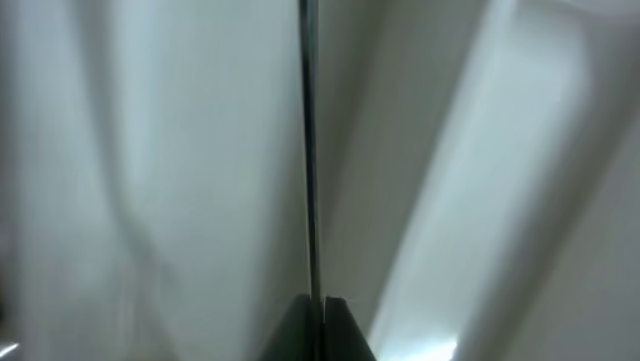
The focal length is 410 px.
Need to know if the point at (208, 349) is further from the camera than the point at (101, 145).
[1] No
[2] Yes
2
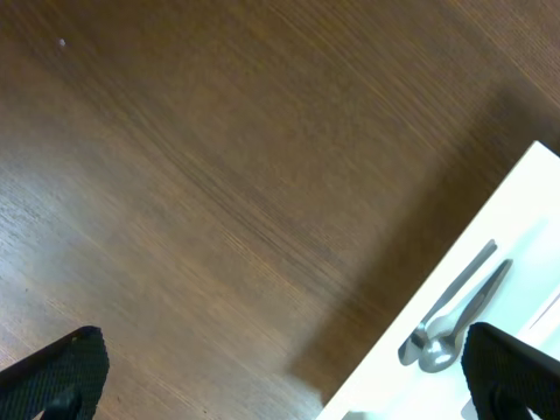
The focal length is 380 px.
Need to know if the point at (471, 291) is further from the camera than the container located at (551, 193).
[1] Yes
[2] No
1
